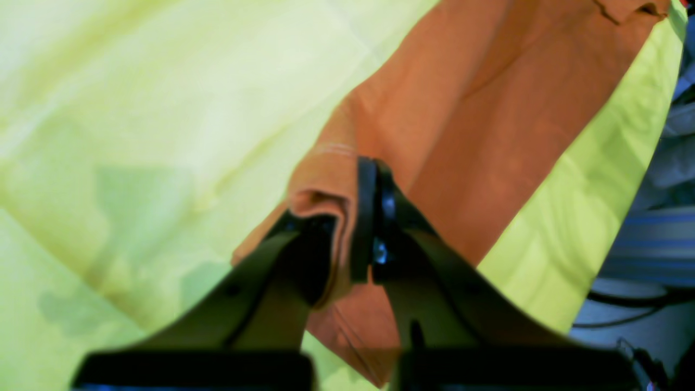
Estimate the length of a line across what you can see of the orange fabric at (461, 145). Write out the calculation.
Real size ~ 16.1 cm
Edges: (372, 75), (528, 198)
Apparent size = sqrt((528 - 372)**2 + (198 - 75)**2) = 199 px
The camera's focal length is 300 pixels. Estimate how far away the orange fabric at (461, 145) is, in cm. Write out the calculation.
Depth = focal length * real size / apparent size = 300 * 16.1 / 199 = 24.3 cm
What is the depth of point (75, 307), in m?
0.153
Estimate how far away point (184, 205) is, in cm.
17.4
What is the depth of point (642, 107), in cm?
29.7
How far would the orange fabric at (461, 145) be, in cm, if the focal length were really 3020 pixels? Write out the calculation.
Depth = focal length * real size / apparent size = 3020 * 16.1 / 199 = 244.3 cm
